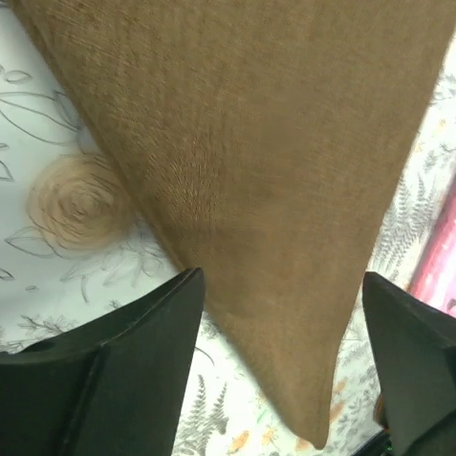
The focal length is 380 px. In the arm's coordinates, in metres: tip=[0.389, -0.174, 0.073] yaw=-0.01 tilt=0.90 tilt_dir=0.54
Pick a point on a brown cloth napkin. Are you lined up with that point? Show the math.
Brown cloth napkin: at (255, 123)
Where the gripper would land if lowered vertically: (204, 238)
Offset right in the image: about 0.034 m
Offset up in the image: about 0.050 m
Image right, in the arm's axes = (cos(yaw), sin(yaw)) = (cos(-0.01), sin(-0.01)) = (1.000, -0.010)
Image up, in the arm's axes = (-sin(yaw), cos(yaw)) = (0.010, 1.000)
Move = offset right * image right + offset up * image up = 0.034 * (1.000, -0.010) + 0.050 * (0.010, 1.000) = (0.035, 0.050) m
New position = tip + move = (0.389, -0.174) + (0.035, 0.050) = (0.424, -0.124) m
Distance to move = sqrt(0.035^2 + 0.050^2) = 0.061 m
Lined up (within 0.02 m)? 0.061 >= 0.02, so no
